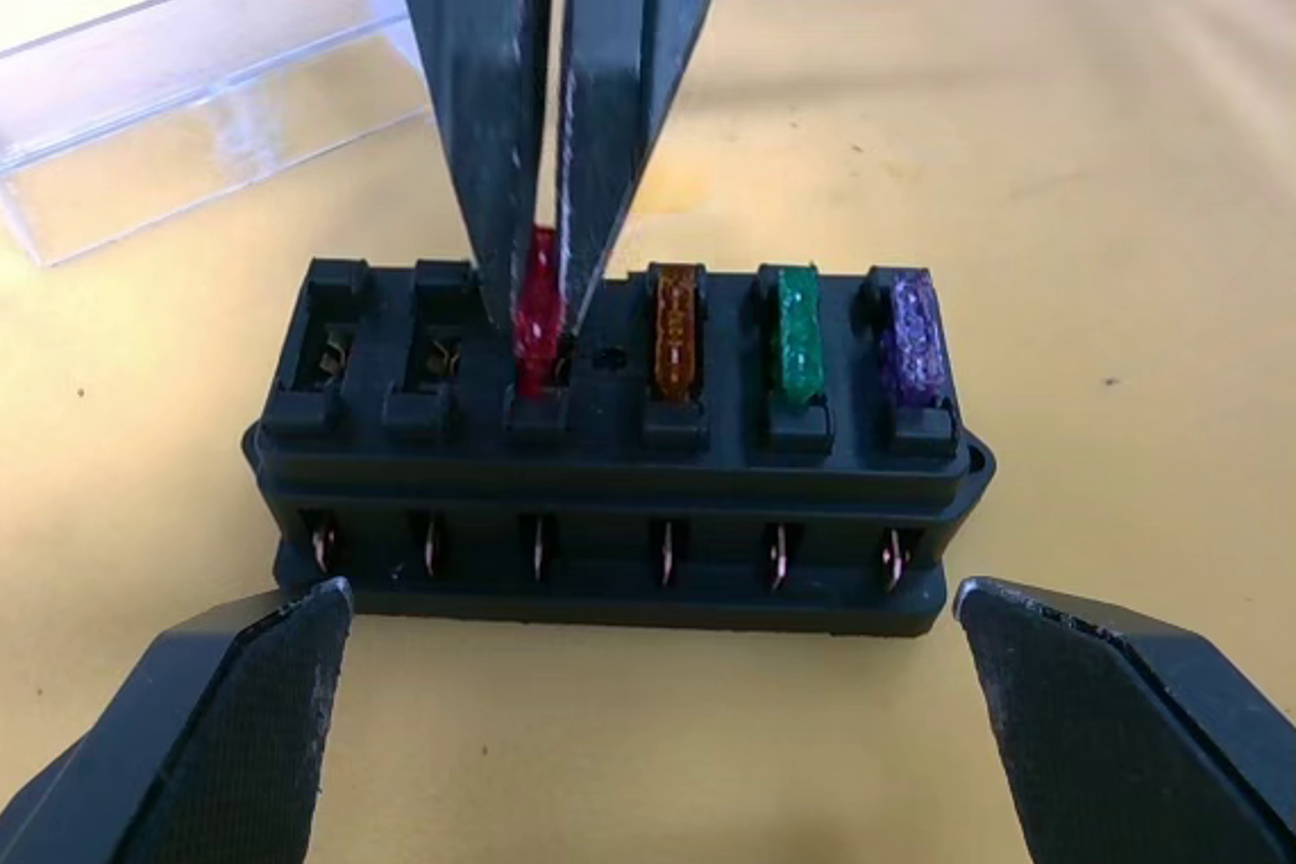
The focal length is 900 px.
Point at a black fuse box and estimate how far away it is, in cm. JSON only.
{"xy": [593, 500], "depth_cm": 12.0}
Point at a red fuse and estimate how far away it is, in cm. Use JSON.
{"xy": [677, 277], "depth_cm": 12.7}
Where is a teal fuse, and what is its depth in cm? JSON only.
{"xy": [800, 284], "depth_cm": 12.5}
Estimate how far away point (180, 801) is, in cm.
6.2
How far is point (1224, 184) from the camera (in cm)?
18.3
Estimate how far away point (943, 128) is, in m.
0.195
